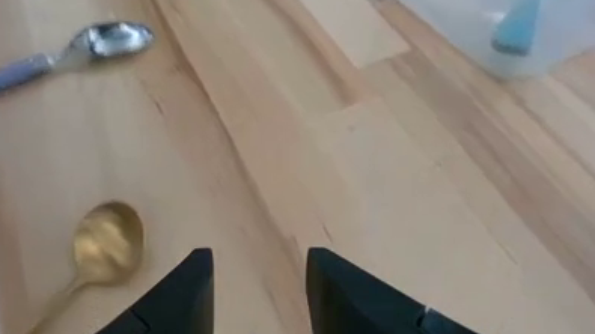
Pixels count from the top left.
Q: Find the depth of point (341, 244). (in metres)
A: 0.242 m.
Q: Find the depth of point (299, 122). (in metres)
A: 0.288 m.
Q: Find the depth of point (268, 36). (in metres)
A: 0.331 m.
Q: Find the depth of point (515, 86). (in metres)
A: 0.314 m.
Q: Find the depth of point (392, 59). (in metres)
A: 0.324 m.
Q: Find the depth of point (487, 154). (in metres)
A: 0.282 m.
